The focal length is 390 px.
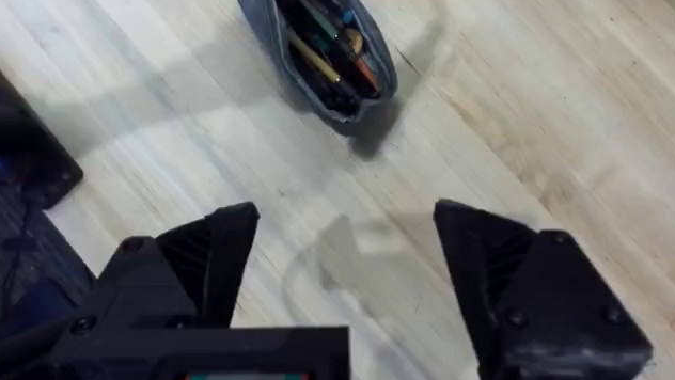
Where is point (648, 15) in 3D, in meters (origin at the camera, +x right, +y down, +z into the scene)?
(0.338, -0.190, 0.416)

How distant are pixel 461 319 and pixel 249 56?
38.9 cm

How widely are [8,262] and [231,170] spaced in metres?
1.51

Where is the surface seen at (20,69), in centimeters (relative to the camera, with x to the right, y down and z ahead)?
(-39.5, -15.1, 49.1)

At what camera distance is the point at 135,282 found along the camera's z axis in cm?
12.4

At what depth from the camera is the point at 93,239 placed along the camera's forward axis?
1.571 feet

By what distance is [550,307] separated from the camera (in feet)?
0.35

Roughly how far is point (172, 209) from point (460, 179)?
0.34 metres

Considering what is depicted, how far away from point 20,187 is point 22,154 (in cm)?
4.0

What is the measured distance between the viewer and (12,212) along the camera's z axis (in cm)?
146.7

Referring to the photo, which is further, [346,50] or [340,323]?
[340,323]

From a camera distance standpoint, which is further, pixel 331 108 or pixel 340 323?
pixel 340 323

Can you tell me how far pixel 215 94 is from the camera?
46.6 centimetres

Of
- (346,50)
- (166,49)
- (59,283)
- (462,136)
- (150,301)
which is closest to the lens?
(150,301)

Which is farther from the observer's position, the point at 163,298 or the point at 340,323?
the point at 340,323

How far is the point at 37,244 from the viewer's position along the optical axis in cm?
145.4

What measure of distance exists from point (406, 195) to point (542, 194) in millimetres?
147

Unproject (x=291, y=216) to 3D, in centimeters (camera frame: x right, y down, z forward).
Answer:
(-5.4, 3.0, 45.5)

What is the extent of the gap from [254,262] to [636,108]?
17.93 inches

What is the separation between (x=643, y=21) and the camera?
416mm

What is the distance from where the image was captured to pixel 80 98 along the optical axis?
0.48 metres

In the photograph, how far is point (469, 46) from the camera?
0.43 metres

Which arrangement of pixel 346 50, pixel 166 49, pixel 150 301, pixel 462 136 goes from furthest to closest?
pixel 166 49, pixel 462 136, pixel 346 50, pixel 150 301
